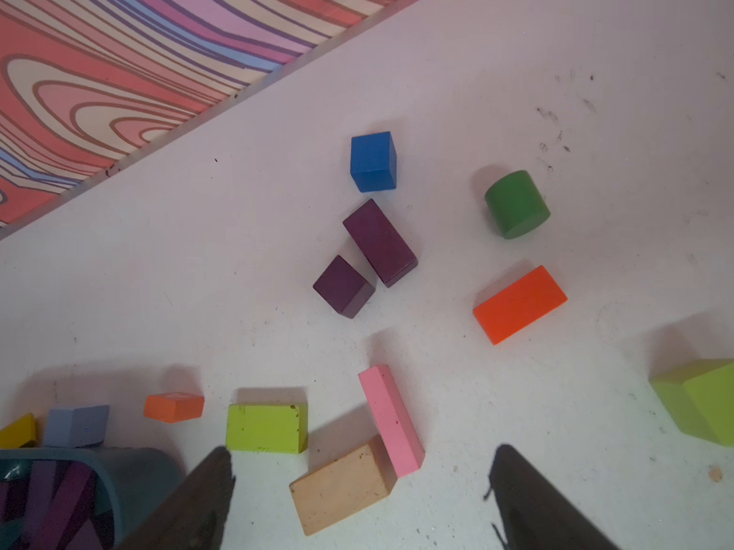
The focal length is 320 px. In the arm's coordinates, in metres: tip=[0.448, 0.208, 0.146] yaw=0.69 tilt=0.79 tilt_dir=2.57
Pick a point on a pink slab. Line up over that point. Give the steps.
Pink slab: at (391, 418)
Spot straight below the gripper: (421, 416)
Offset right in the image: about -0.014 m
Offset up in the image: about 0.001 m
Image right, in the arm's axes = (cos(yaw), sin(yaw)) = (cos(0.69), sin(0.69)) = (0.771, 0.637)
Image up, in the arm's axes = (-sin(yaw), cos(yaw)) = (-0.637, 0.771)
Move = offset right * image right + offset up * image up = -0.014 * (0.771, 0.637) + 0.001 * (-0.637, 0.771) = (-0.011, -0.008) m
Goal = tip + move = (0.448, 0.208) + (-0.011, -0.008) = (0.437, 0.200) m
Distance to move = sqrt((-0.011)^2 + (-0.008)^2) = 0.014 m
Lined up to begin with (within 0.02 m)? 0.014 < 0.02, so yes
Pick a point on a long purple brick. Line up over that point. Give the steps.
Long purple brick: at (379, 242)
Spot straight below the gripper: (421, 416)
Offset right in the image: about -0.022 m
Offset up in the image: about 0.114 m
Image right, in the arm's axes = (cos(yaw), sin(yaw)) = (cos(0.69), sin(0.69)) = (0.771, 0.637)
Image up, in the arm's axes = (-sin(yaw), cos(yaw)) = (-0.637, 0.771)
Move = offset right * image right + offset up * image up = -0.022 * (0.771, 0.637) + 0.114 * (-0.637, 0.771) = (-0.090, 0.074) m
Goal = tip + move = (0.448, 0.208) + (-0.090, 0.074) = (0.358, 0.282) m
Distance to move = sqrt((-0.090)^2 + 0.074^2) = 0.117 m
Lined up to begin with (within 0.02 m)? 0.117 >= 0.02, so no
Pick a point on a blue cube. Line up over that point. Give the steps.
Blue cube: at (371, 160)
Spot straight below the gripper: (421, 416)
Offset right in the image: about -0.024 m
Offset up in the image: about 0.170 m
Image right, in the arm's axes = (cos(yaw), sin(yaw)) = (cos(0.69), sin(0.69)) = (0.771, 0.637)
Image up, in the arm's axes = (-sin(yaw), cos(yaw)) = (-0.637, 0.771)
Move = offset right * image right + offset up * image up = -0.024 * (0.771, 0.637) + 0.170 * (-0.637, 0.771) = (-0.127, 0.116) m
Goal = tip + move = (0.448, 0.208) + (-0.127, 0.116) = (0.321, 0.324) m
Distance to move = sqrt((-0.127)^2 + 0.116^2) = 0.172 m
Lined up to begin with (within 0.02 m)? 0.172 >= 0.02, so no
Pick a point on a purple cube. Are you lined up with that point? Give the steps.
Purple cube: at (344, 287)
Spot straight below the gripper: (421, 416)
Offset right in the image: about -0.045 m
Offset up in the image: about 0.082 m
Image right, in the arm's axes = (cos(yaw), sin(yaw)) = (cos(0.69), sin(0.69)) = (0.771, 0.637)
Image up, in the arm's axes = (-sin(yaw), cos(yaw)) = (-0.637, 0.771)
Move = offset right * image right + offset up * image up = -0.045 * (0.771, 0.637) + 0.082 * (-0.637, 0.771) = (-0.087, 0.035) m
Goal = tip + move = (0.448, 0.208) + (-0.087, 0.035) = (0.361, 0.243) m
Distance to move = sqrt((-0.087)^2 + 0.035^2) = 0.094 m
Lined up (within 0.02 m)? 0.094 >= 0.02, so no
